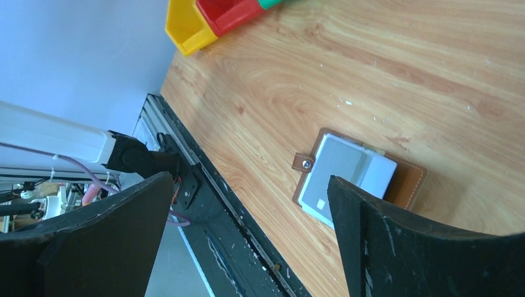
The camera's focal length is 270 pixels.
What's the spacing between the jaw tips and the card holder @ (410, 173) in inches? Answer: It's 5.6 inches.
